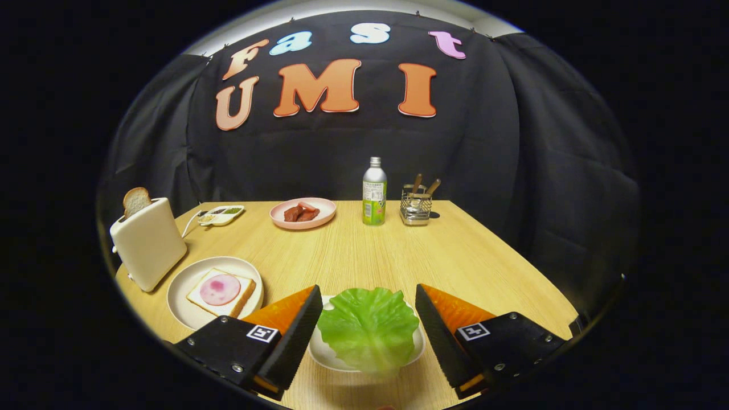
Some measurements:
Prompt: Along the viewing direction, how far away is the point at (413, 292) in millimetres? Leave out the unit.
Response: 270

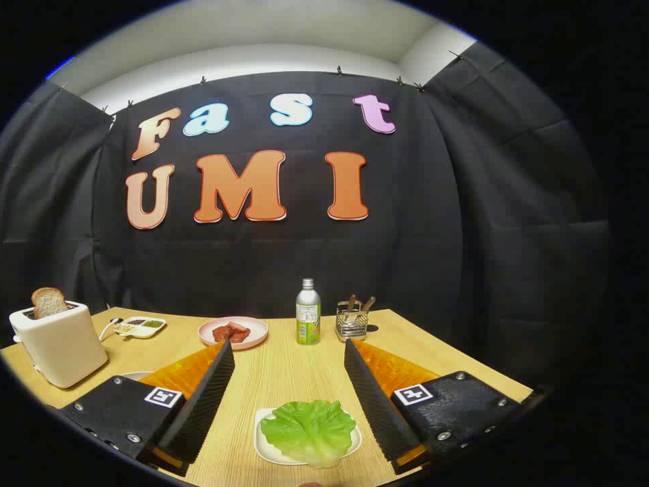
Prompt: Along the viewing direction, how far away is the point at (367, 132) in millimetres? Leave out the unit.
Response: 838

